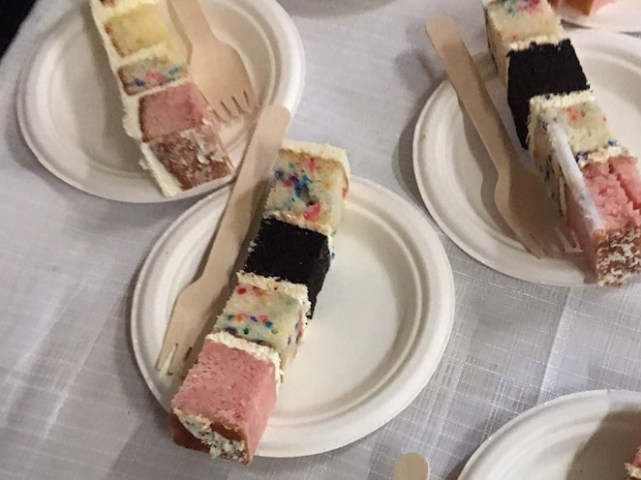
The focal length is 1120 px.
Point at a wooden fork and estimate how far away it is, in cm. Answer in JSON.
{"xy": [224, 247], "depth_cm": 61.4}
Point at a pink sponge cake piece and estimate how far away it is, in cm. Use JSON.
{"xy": [225, 403], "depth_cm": 54.4}
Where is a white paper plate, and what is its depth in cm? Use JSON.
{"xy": [346, 325], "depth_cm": 60.2}
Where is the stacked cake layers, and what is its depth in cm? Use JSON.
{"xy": [263, 307], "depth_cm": 57.1}
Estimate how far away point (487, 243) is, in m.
0.612
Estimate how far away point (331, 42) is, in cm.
69.2
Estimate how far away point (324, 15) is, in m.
0.702
